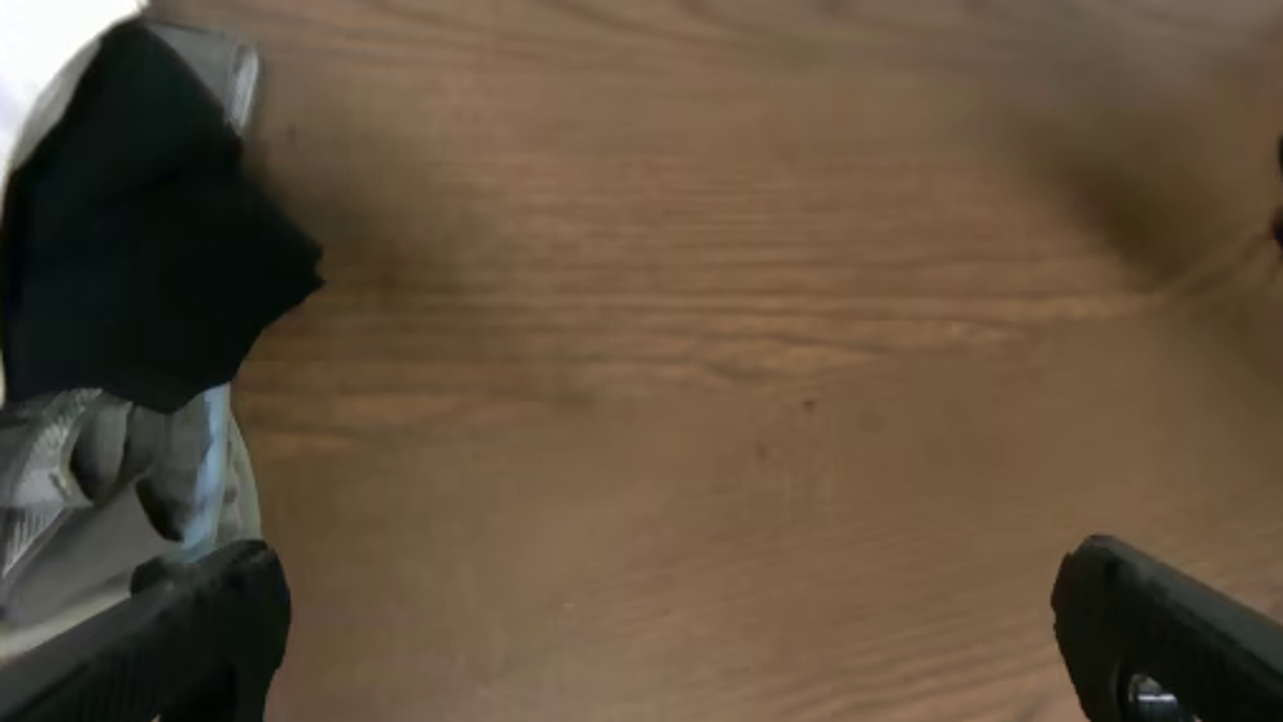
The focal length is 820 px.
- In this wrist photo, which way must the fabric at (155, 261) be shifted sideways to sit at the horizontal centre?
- Right.
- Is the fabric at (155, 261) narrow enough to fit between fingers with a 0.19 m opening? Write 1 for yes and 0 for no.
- 1
